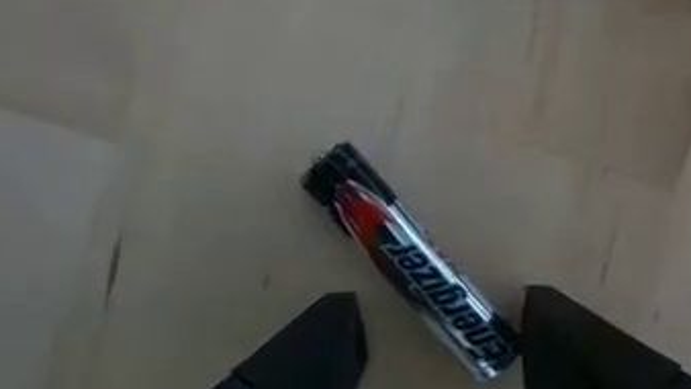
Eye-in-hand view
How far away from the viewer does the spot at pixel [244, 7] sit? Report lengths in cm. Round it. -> 10 centimeters
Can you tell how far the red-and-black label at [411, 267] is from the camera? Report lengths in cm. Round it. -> 9 centimeters
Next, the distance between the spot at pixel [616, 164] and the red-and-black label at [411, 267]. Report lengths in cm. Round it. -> 4 centimeters
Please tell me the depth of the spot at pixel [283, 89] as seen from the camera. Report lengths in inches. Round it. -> 4 inches
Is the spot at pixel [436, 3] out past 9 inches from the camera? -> no
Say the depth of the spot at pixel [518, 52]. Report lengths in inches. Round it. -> 4 inches
